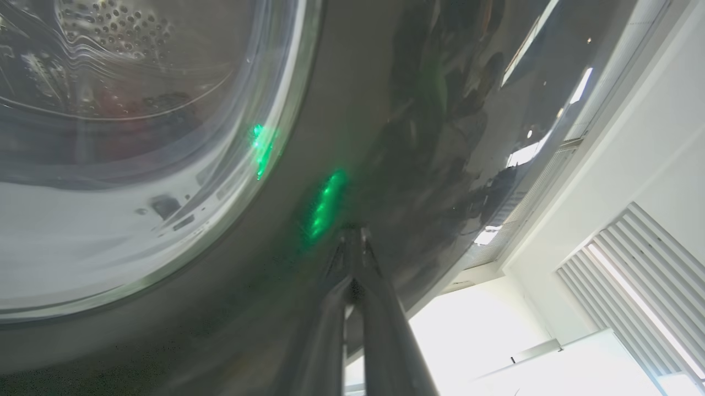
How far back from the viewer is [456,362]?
1.796 meters

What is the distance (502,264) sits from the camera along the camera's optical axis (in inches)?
89.28

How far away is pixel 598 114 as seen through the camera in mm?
1533

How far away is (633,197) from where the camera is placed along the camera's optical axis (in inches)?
56.54

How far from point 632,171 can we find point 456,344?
1523 mm

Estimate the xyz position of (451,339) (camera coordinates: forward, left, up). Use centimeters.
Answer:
(190.0, -71.1, -107.0)

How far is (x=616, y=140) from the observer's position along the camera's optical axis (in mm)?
1479

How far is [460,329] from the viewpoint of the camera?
76.61 inches

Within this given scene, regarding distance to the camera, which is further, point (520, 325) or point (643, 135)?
point (520, 325)

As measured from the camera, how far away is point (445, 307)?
2.070 meters

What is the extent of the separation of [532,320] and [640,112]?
1.533 m

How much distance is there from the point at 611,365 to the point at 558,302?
0.906 m

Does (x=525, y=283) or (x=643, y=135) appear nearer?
(x=643, y=135)

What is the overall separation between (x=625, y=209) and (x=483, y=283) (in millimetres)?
1082

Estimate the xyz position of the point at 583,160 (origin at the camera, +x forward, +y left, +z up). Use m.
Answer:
(1.645, -1.456, 0.188)

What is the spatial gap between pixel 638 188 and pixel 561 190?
0.396 metres

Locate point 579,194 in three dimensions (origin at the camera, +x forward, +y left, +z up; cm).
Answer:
(170.4, -147.6, -3.1)

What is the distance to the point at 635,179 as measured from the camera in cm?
143.1

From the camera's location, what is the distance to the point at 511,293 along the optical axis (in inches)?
83.48

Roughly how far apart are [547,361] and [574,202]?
1110 millimetres
